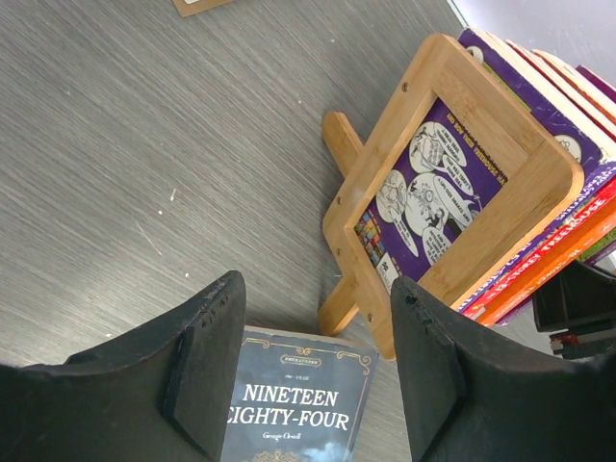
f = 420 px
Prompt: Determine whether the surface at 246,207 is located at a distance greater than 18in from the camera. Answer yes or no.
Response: No

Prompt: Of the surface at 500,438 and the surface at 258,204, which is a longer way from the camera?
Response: The surface at 258,204

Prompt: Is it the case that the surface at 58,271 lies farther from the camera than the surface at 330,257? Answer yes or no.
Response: No

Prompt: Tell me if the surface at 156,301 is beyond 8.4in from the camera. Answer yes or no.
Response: Yes

